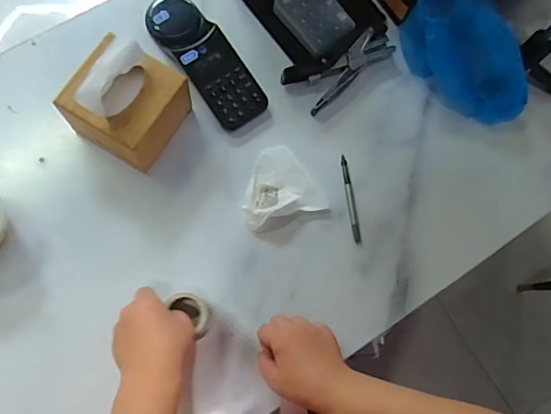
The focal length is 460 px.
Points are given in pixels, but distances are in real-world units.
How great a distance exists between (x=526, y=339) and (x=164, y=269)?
1.226 m

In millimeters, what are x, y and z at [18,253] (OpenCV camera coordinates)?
(-330, 60, 582)

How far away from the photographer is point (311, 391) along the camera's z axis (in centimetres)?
46.9

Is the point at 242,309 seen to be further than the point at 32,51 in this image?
No

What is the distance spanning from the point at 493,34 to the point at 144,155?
19.32 inches

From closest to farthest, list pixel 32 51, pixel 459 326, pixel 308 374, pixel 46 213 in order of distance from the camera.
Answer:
pixel 308 374
pixel 46 213
pixel 32 51
pixel 459 326

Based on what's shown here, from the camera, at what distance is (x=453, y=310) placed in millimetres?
1383

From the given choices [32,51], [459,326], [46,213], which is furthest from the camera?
[459,326]

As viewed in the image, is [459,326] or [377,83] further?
[459,326]

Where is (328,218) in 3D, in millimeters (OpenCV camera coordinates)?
(71, 17, 625)

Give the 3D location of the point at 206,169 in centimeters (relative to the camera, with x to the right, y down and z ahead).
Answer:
(-9.4, -5.0, 62.9)

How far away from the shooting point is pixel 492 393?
1.371 meters

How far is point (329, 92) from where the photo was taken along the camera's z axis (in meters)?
0.653

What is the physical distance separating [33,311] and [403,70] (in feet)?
1.996

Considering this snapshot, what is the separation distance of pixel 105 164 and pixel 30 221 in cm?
11.9

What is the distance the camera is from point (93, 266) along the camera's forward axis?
590mm

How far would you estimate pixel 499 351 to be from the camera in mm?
1364

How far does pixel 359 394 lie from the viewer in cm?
45.4

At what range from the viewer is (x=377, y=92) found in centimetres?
67.5

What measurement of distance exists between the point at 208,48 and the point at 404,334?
1.127 meters

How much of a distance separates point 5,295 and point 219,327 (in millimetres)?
273

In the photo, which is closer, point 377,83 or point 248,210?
point 248,210

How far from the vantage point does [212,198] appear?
0.618 meters
